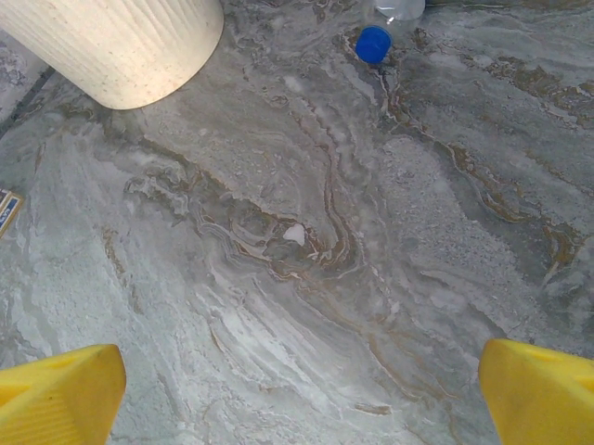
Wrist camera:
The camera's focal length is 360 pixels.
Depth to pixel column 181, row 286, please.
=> Pixel column 181, row 286 appears at a camera distance of 13.2in.
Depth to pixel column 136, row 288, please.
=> Pixel column 136, row 288 appears at a camera distance of 13.9in.
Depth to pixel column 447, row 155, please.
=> Pixel column 447, row 155 appears at a camera distance of 12.0in.
